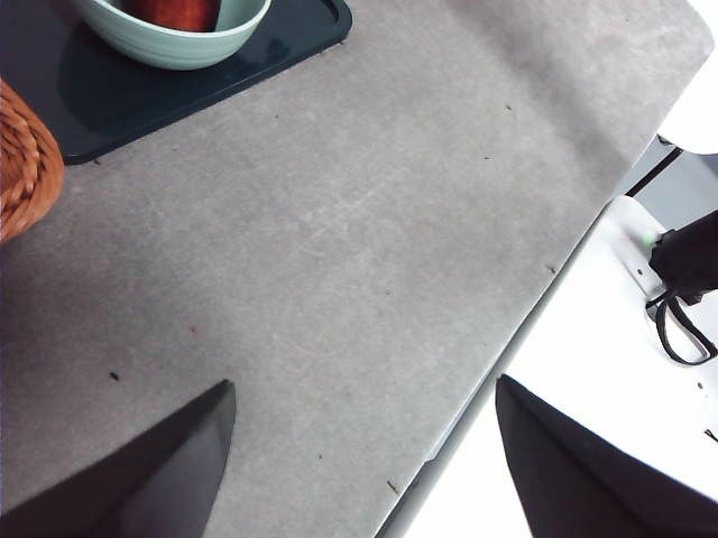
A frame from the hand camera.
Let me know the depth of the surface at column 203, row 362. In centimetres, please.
About 27.1cm from the camera.
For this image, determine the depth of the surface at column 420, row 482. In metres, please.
Roughly 0.299m.
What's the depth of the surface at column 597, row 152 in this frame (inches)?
The depth is 19.7in.
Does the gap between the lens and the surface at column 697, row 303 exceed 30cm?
Yes
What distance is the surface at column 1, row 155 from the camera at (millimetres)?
The depth is 219mm.
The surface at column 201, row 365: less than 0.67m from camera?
Yes
